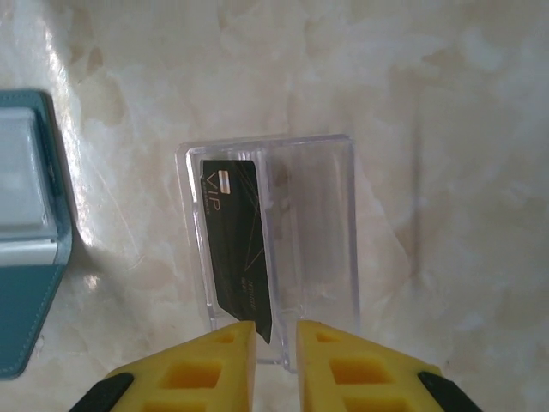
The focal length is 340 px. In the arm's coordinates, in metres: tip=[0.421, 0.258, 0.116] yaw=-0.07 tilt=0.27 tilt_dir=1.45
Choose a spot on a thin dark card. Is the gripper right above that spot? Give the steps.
Thin dark card: at (235, 249)
Where the gripper would land: (273, 266)
Gap right in the picture ≈ -0.018 m
Gap up in the picture ≈ 0.005 m
Picture right, in the arm's axes = (cos(yaw), sin(yaw)) = (cos(-0.07), sin(-0.07)) = (0.998, -0.070)
Picture up, in the arm's axes = (-sin(yaw), cos(yaw)) = (0.070, 0.998)
Move = gap right * picture right + gap up * picture up = -0.018 * (0.998, -0.070) + 0.005 * (0.070, 0.998) = (-0.018, 0.006) m
Target = tip + move = (0.421, 0.258) + (-0.018, 0.006) = (0.403, 0.264) m
Length of the move = sqrt((-0.018)^2 + 0.006^2) = 0.019 m
Lined up (within 0.02 m)? 0.019 < 0.02, so yes
